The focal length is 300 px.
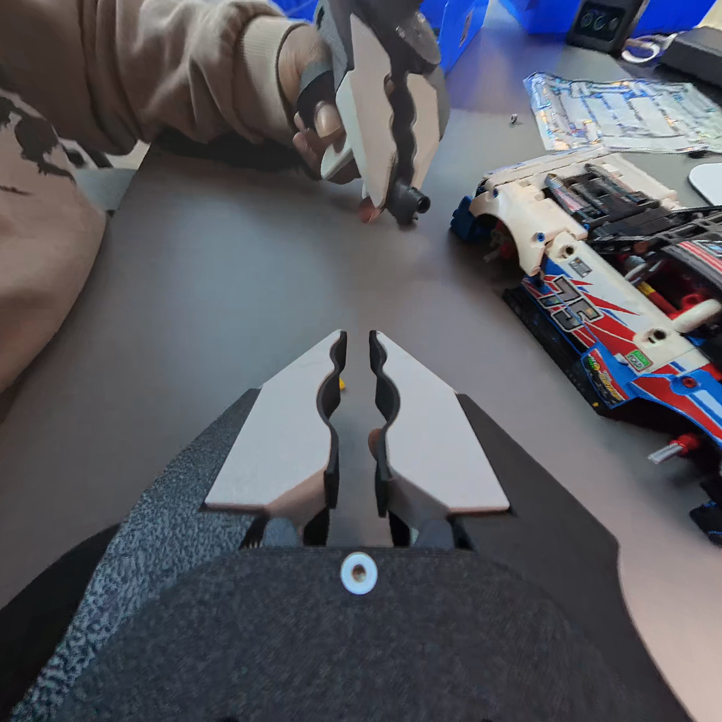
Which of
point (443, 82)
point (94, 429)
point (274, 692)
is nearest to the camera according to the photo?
point (274, 692)

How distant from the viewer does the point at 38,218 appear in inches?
7.71

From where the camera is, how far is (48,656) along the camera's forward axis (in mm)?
113

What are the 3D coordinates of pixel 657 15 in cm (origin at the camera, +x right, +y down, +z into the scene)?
(43.9, -51.1, 44.8)

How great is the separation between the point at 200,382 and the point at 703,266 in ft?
0.865

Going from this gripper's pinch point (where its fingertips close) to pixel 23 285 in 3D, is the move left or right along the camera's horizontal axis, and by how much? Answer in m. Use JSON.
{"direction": "left", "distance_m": 0.198}

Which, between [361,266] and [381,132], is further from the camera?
[361,266]

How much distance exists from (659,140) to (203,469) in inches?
19.16

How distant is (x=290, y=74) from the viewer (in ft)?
0.720

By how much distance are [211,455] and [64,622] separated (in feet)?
0.395

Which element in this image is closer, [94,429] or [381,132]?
[381,132]

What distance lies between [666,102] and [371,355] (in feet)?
1.641

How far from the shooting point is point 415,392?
95 mm

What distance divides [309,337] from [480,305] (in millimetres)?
122

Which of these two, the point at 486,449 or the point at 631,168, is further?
the point at 631,168

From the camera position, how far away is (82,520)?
153 millimetres

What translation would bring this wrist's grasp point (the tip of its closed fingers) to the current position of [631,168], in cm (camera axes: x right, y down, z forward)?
(18.9, -12.0, 5.8)

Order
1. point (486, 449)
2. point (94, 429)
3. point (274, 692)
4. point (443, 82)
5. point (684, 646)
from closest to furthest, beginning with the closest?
point (274, 692), point (486, 449), point (684, 646), point (94, 429), point (443, 82)

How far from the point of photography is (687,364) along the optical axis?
141 mm

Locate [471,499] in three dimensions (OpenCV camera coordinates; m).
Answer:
(0.024, 0.030, 0.065)

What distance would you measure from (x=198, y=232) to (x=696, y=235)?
32.2 cm

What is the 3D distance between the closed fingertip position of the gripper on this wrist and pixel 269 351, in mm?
76

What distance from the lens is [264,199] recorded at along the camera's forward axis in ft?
0.906

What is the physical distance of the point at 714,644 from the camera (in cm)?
12.8

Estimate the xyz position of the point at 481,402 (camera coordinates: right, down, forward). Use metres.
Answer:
(0.072, 0.025, 0.180)

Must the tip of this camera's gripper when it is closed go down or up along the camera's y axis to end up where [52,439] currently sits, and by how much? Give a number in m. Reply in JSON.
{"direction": "down", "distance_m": 0.059}

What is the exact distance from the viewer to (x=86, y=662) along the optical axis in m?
0.043
